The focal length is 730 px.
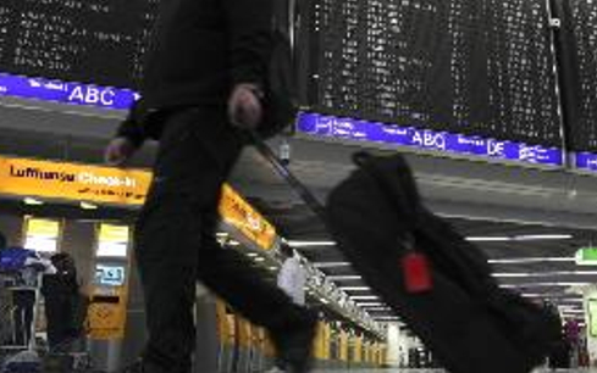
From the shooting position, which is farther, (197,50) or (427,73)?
(427,73)

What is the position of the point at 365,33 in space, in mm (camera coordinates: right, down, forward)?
(541, -1239, 5854)

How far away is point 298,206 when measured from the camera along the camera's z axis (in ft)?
36.3

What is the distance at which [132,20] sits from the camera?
5.14 meters

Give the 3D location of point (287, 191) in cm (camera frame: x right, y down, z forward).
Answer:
(-14, 6, 901)

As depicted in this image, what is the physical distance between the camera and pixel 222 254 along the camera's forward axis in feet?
7.51

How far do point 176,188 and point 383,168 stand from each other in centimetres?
59

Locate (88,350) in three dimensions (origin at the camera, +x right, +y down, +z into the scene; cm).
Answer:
(-255, 198, 903)

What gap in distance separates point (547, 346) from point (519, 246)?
13.5m

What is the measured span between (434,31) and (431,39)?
91 millimetres

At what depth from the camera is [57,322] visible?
7.57 meters

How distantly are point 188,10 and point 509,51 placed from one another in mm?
4799

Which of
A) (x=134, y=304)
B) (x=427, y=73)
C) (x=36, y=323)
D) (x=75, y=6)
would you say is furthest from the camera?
(x=134, y=304)

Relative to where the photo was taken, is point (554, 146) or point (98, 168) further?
point (98, 168)

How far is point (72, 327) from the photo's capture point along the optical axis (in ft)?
25.1

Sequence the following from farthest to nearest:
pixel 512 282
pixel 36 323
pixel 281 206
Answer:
pixel 512 282 > pixel 281 206 > pixel 36 323

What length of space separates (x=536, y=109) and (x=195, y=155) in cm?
486

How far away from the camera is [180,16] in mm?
2231

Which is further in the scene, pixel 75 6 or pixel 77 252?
pixel 77 252

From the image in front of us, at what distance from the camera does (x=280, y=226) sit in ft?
44.2

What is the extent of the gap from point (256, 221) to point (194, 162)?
7.98 m

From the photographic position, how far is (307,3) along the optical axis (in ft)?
19.0

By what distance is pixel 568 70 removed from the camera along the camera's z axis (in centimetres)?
659
